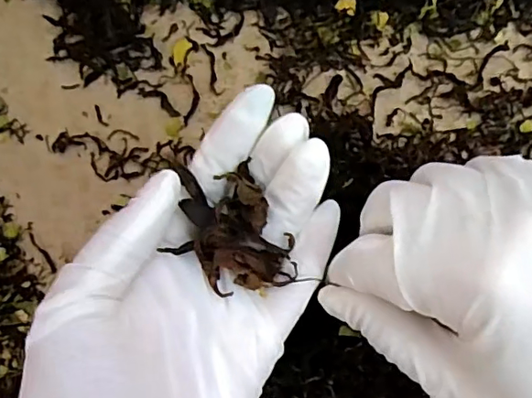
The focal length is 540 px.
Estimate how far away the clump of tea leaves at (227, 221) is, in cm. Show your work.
Endpoints: (158, 249), (293, 249)
Physical span ≈ 4.9 cm
Span in the image = 293 − 158 = 135 px
Depth = focal length × physical span / span in the image = 540 × 4.9 / 135 = 19.6 cm
